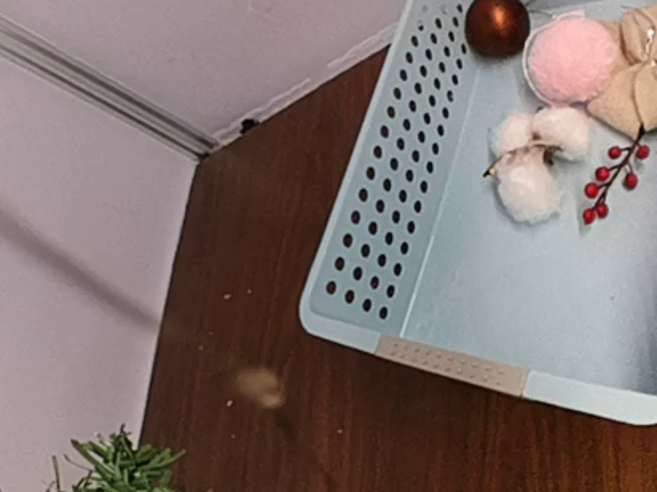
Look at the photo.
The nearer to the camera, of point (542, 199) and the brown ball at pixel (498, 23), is point (542, 199).
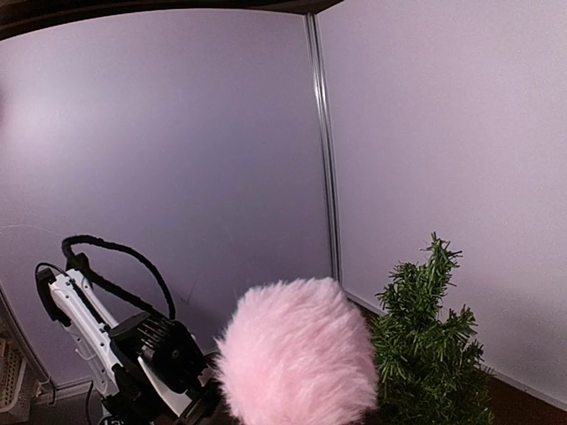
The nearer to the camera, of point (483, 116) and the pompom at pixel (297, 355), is the pompom at pixel (297, 355).
